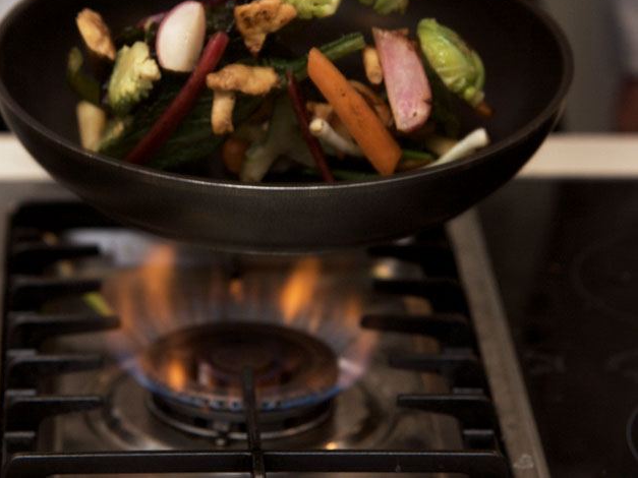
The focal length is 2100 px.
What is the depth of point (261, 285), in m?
1.124
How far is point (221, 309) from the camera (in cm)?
110.5
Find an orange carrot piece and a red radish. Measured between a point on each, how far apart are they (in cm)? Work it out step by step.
Orange carrot piece: pixel (354, 113), depth ≈ 98.2 cm
Red radish: pixel (403, 79), depth ≈ 99.5 cm
Gap across the image ≈ 2.8 cm
Depth gap = 99.5 - 98.2 = 1.3 cm
Straight-line distance = sqrt(gap across the image^2 + depth gap^2) = sqrt(2.8^2 + 1.3^2) = 3.1 cm
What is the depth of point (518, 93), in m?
1.090
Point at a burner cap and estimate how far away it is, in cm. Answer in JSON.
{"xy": [219, 378], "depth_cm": 103.3}
